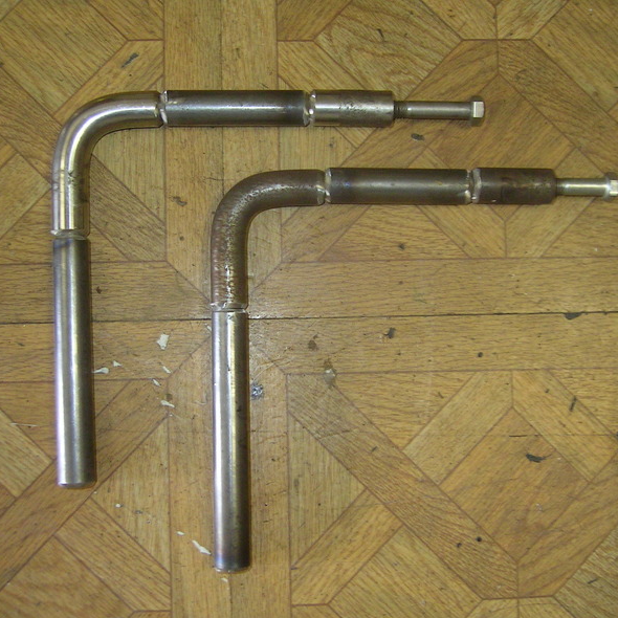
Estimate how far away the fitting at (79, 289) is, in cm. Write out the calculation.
Opposite edges: (62, 486), (482, 99)
Real size ≈ 39.3 cm
Apparent size = √((482 − 62)² + (486 − 99)²) = 571 px
Focal length ≈ 870 px
Distance from the camera = focal length × real size ÷ apparent size = 870 × 39.3 ÷ 571 = 59.9 cm
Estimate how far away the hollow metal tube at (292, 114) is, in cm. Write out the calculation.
Opposite edges: (61, 485), (478, 100)
Real size ≈ 39.0 cm
Apparent size = √((478 − 61)² + (485 − 100)²) = 568 px
Distance from the camera = focal length × real size ÷ apparent size = 870 × 39.0 ÷ 568 = 59.7 cm
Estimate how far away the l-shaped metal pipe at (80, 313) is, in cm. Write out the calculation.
Opposite edges: (63, 487), (479, 98)
Real size ≈ 39.2 cm
Apparent size = √((479 − 63)² + (487 − 98)²) = 570 px
Distance from the camera = focal length × real size ÷ apparent size = 870 × 39.2 ÷ 570 = 59.8 cm
